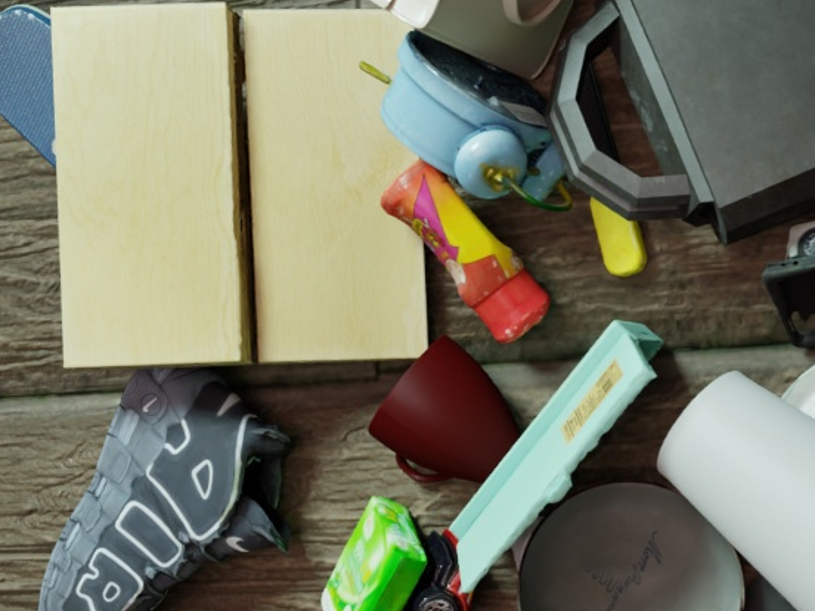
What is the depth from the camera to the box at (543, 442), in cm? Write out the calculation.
Edges: (659, 337), (459, 592)
True size across the line of sight ≈ 21.2 cm
Size in pixels = sqrt((659 - 459)^2 + (592 - 337)^2) = 324 px
Focal length ≈ 1350 px
Depth = focal length * true size / size in pixels = 1350 * 21.2 / 324 = 88.3 cm
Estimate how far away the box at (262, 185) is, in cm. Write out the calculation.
Edges: (54, 159), (414, 159)
True size across the line of sight ≈ 25.3 cm
Size in pixels = 414 - 54 = 360 px
Depth = focal length * true size / size in pixels = 1350 * 25.3 / 360 = 94.9 cm
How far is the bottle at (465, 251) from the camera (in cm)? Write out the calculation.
Edges: (400, 174), (532, 328)
True size across the line of sight ≈ 13.8 cm
Size in pixels = sqrt((532 - 400)^2 + (328 - 174)^2) = 203 px
Depth = focal length * true size / size in pixels = 1350 * 13.8 / 203 = 91.8 cm
